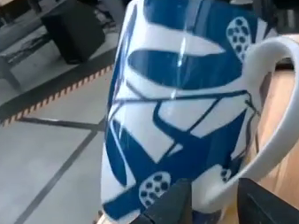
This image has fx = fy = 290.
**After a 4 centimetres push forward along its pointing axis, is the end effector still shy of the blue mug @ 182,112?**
No.

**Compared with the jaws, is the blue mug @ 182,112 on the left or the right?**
Left.

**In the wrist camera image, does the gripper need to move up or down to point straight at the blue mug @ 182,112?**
Up.

